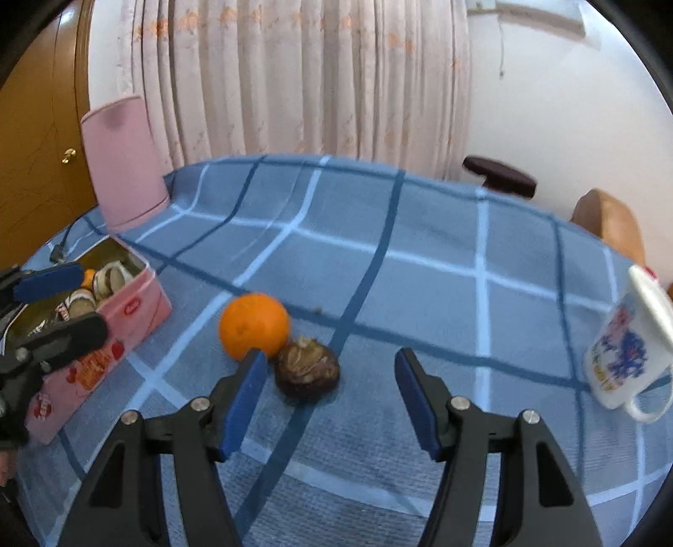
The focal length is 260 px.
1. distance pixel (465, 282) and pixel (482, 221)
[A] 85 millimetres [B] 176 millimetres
A
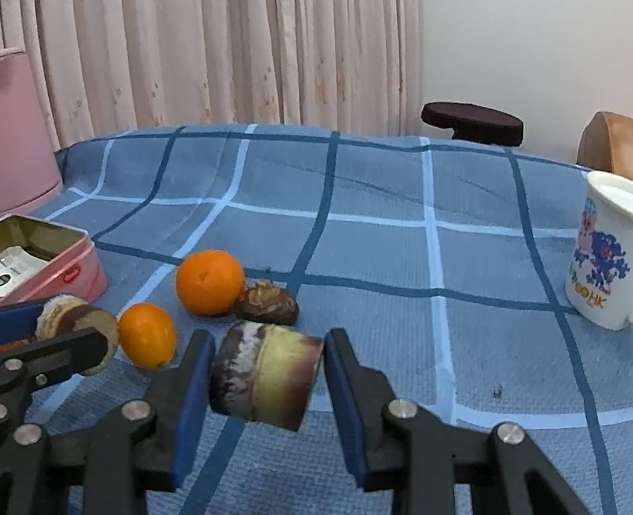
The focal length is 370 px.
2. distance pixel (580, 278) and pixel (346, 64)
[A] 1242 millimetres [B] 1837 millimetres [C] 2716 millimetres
B
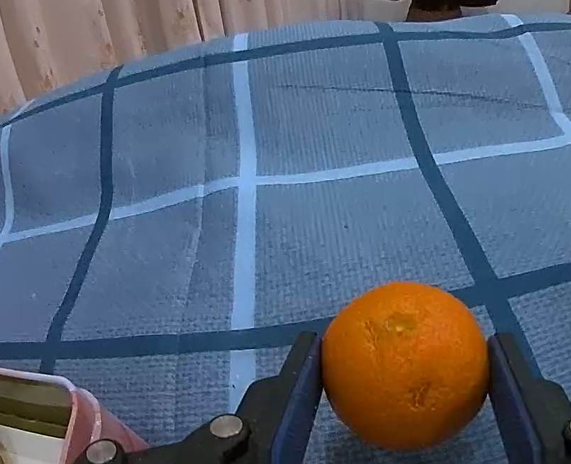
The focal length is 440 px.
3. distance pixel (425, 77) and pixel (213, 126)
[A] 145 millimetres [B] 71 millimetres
A
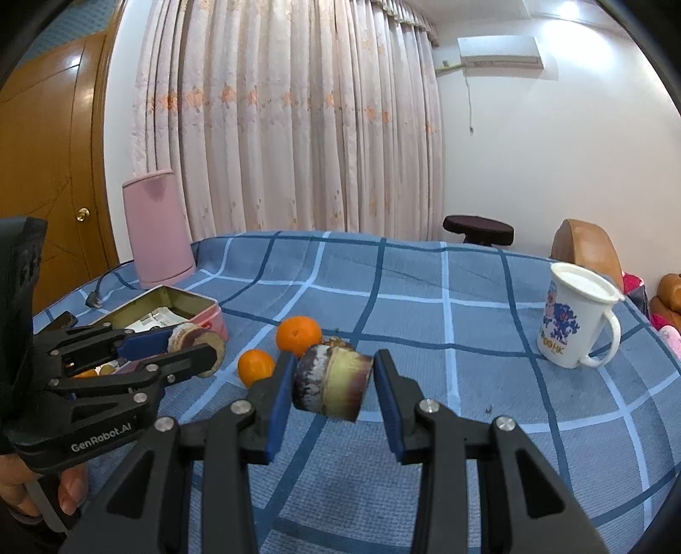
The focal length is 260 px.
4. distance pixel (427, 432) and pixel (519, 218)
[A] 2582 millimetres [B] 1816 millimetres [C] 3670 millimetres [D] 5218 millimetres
A
